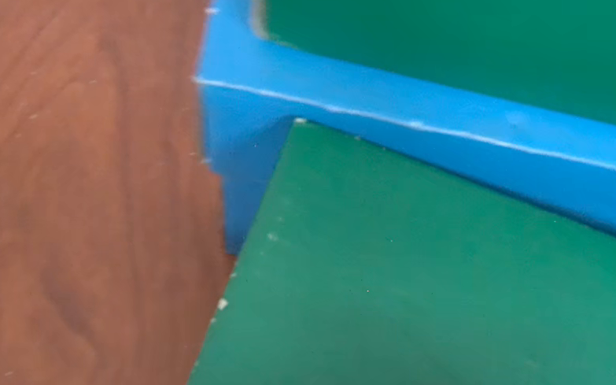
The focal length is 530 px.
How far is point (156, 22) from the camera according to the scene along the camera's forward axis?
0.868ft

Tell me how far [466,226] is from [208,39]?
0.071 meters

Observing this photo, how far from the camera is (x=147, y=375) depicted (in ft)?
0.685

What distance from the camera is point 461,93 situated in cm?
12.6

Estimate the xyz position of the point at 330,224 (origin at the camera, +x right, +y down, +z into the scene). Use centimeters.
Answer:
(0.5, 0.7, 11.3)

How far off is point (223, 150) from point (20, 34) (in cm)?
16.4

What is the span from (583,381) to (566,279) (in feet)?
0.070

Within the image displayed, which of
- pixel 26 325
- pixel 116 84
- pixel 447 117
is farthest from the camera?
pixel 116 84

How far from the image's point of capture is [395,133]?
0.407 feet

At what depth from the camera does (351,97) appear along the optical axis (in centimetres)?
12.2

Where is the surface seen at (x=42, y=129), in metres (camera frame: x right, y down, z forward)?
(-0.113, -0.025, 0.240)

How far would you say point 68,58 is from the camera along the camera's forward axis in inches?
9.95

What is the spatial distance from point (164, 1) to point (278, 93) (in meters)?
0.174

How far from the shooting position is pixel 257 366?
99mm

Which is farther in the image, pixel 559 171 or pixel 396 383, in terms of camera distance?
pixel 559 171

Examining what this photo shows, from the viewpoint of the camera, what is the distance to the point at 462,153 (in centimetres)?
12.7

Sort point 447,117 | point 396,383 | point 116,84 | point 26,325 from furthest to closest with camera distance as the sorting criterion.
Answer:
point 116,84 → point 26,325 → point 447,117 → point 396,383

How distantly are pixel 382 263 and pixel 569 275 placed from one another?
0.045 metres

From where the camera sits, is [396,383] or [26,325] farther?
[26,325]

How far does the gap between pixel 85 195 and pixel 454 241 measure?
6.74 inches

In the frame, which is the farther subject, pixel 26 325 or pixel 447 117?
pixel 26 325

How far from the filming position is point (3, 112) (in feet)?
0.789

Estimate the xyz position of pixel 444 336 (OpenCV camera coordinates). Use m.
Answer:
(0.029, 0.028, 0.107)
